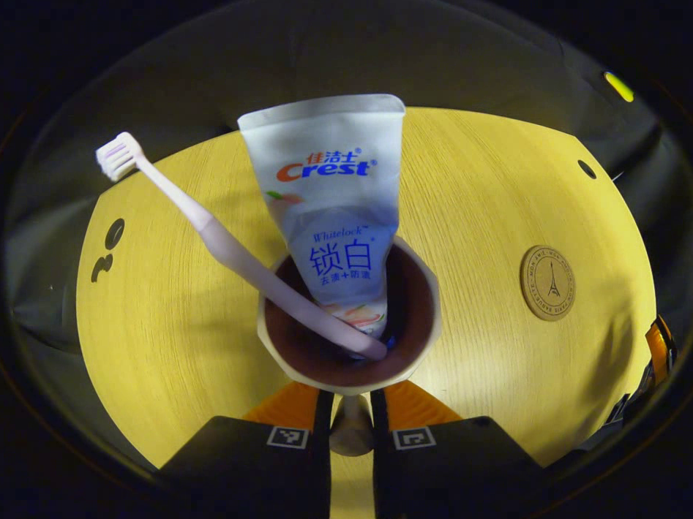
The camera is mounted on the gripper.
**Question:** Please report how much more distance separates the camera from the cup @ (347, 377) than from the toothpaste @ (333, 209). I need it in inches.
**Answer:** 0.8 in.

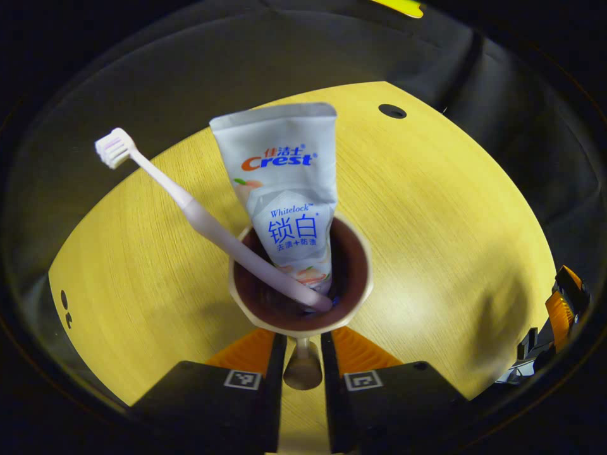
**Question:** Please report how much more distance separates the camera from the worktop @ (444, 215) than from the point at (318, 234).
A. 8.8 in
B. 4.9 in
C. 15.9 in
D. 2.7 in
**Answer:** B

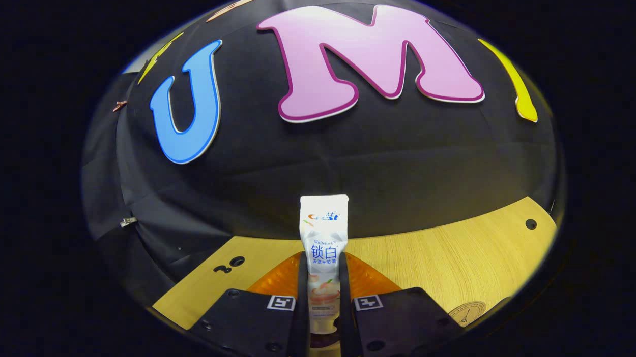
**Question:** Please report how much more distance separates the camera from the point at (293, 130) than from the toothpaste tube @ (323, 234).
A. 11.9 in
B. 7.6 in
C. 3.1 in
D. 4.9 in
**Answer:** D

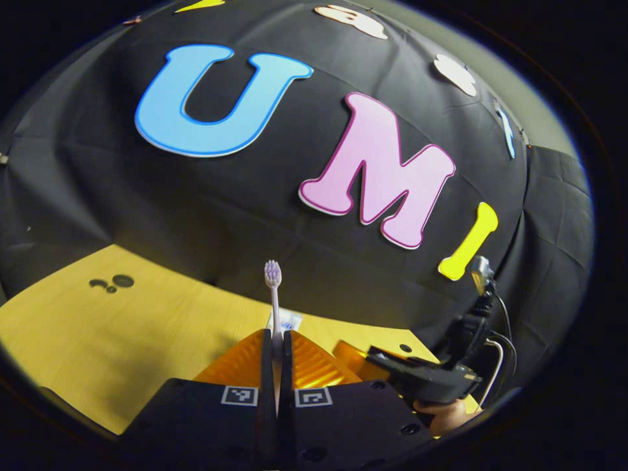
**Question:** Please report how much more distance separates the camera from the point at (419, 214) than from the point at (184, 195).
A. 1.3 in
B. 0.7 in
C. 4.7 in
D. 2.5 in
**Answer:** C

